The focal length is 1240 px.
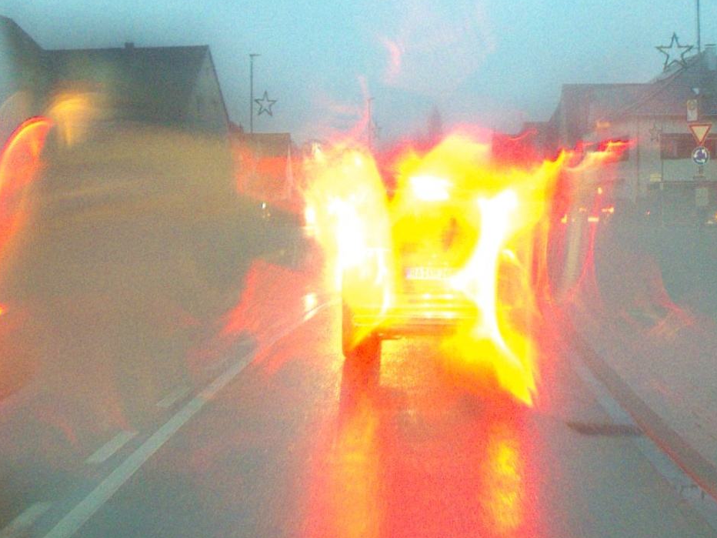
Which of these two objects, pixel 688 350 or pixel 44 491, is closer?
pixel 44 491

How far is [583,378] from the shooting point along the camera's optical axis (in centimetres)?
1110

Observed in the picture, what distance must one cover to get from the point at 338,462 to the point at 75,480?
1.50 metres

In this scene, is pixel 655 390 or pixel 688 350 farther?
pixel 688 350

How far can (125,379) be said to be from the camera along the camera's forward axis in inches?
418

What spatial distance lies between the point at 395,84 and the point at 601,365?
3169mm

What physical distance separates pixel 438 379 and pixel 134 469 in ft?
14.7

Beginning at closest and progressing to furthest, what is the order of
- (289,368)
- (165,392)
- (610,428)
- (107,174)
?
(610,428)
(165,392)
(289,368)
(107,174)

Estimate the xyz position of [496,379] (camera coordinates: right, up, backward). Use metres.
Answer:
(1.23, -0.94, -11.10)

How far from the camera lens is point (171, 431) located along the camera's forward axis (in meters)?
8.26

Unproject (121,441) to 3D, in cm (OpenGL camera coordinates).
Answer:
(-149, -103, -793)

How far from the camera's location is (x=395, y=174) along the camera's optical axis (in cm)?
1129

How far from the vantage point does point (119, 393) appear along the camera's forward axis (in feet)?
32.6

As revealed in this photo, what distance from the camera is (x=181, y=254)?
84.9ft

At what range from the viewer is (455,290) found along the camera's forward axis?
1133 centimetres

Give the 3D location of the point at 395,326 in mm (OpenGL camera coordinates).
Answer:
(340, -494, -11294)

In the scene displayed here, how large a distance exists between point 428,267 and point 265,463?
4346 mm

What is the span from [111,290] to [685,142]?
27602 mm

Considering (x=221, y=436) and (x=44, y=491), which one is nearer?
(x=44, y=491)

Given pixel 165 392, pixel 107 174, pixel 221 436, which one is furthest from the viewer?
pixel 107 174

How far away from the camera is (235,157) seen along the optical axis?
59288 millimetres

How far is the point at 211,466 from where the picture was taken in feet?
23.6

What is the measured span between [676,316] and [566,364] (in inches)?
163
